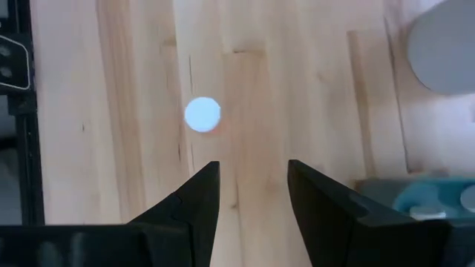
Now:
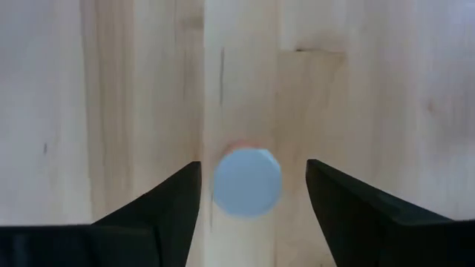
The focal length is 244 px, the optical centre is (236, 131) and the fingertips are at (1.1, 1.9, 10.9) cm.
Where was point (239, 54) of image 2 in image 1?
[199, 58]
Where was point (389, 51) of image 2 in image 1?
[290, 44]
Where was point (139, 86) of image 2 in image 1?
[140, 85]
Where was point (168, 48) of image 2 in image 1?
[156, 59]
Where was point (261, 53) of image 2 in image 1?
[212, 56]
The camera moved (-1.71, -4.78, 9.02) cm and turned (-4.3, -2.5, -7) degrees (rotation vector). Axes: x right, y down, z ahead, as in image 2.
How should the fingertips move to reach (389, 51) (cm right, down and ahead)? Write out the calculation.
Same point in image 1: (290, 44)
Lens distortion: small
Corrected for the turn = (290, 44) rotated by (4.3, 2.5, 7) degrees = (315, 30)
Shift in x = 315 - 389 = -74 px
Pixels from centre = 315 - 236 = 79 px
Depth = (focal length * move right - pixels from centre * move ahead) / shift = (244 * (-1.71) - 79 * 9.02) / (-74) = (-417.24 - 712.58) / (-74) = -1129.82 / (-74) = 15.3 cm
Right of the camera = (x - centre x) * depth / focal length = (389 - 236) * 15.3 / 244 = 9.6 cm
Down from the camera = (y - centre y) * depth / focal length = (51 - 131) * 15.3 / 244 = -5.0 cm
Offset = (right, down, depth) - fingertips = (9.6, -5.0, 15.3) - (1.1, 1.9, 10.9) = (8.5, -6.9, 4.4) cm
If I closed now, would that point be between the fingertips? no
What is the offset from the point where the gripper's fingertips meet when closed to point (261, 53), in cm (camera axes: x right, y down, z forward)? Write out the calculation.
Same point in image 1: (212, 56)
Lens distortion: small
Corrected for the turn = (212, 56) rotated by (4.3, 2.5, 7) degrees = (233, 34)
Shift in x = 233 - 261 = -28 px
Pixels from centre = 233 - 236 = -3 px
Depth = (focal length * move right - pixels from centre * move ahead) / shift = (244 * (-1.71) - (-3) * 9.02) / (-28) = (-417.24 - (-27.06)) / (-28) = -390.18 / (-28) = 13.9 cm
Right of the camera = (x - centre x) * depth / focal length = (261 - 236) * 13.9 / 244 = 1.4 cm
Down from the camera = (y - centre y) * depth / focal length = (53 - 131) * 13.9 / 244 = -4.4 cm
Offset = (right, down, depth) - fingertips = (1.4, -4.4, 13.9) - (1.1, 1.9, 10.9) = (0.3, -6.3, 3.0) cm
If I closed now, would that point be between the fingertips? no
